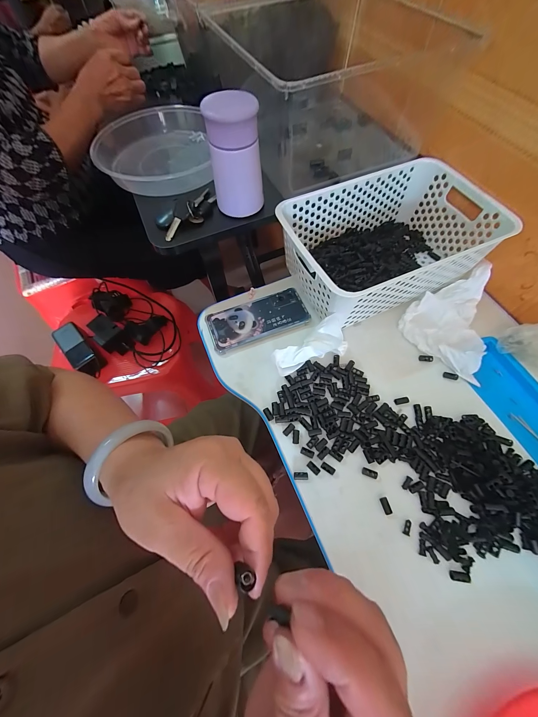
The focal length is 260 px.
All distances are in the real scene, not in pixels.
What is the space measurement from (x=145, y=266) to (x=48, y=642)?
769 mm

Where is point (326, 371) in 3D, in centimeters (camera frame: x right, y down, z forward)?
(8.8, 2.1, 39.1)

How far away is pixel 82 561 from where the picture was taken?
18.3cm

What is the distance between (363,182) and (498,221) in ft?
0.72

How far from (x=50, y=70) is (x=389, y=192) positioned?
943 mm

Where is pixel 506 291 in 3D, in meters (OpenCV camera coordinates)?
(0.411, -0.115, 0.444)

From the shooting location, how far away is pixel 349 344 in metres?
0.42

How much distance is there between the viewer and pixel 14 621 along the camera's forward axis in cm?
14.6

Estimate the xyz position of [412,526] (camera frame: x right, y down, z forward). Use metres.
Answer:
(0.171, 0.201, 0.304)

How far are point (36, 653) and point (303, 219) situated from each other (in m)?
0.54

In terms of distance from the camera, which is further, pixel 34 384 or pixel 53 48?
pixel 53 48

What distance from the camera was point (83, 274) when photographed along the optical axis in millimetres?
702

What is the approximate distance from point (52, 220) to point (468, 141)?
874 mm

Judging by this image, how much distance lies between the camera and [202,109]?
321 mm

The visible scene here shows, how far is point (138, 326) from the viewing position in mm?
645

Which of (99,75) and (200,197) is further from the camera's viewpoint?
(99,75)

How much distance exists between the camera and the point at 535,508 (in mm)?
297

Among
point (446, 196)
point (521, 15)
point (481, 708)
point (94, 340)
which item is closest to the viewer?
point (481, 708)

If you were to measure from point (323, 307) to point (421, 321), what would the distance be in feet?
0.56

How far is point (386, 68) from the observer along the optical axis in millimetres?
496

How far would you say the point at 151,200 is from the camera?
0.44m

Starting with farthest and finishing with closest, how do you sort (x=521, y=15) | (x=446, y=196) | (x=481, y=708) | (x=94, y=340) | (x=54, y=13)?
(x=54, y=13) → (x=94, y=340) → (x=446, y=196) → (x=521, y=15) → (x=481, y=708)

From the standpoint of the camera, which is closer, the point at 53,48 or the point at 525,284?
the point at 525,284
